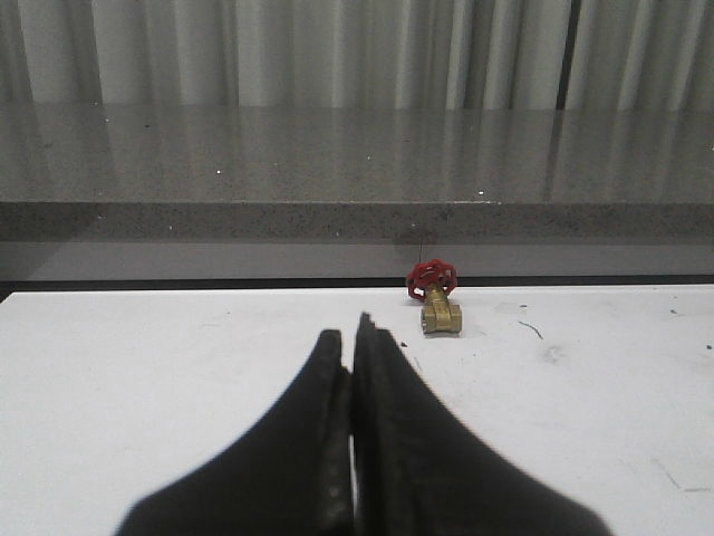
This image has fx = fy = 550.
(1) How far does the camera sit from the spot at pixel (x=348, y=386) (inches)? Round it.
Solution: 4
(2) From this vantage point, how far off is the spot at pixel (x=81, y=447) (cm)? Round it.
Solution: 36
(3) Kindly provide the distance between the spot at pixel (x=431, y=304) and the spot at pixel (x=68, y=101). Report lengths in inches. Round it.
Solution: 37
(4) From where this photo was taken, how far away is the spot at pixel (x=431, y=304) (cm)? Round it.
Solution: 51
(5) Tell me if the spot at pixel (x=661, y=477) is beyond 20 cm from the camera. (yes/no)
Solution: yes
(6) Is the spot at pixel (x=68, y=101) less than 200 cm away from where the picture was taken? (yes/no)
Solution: yes
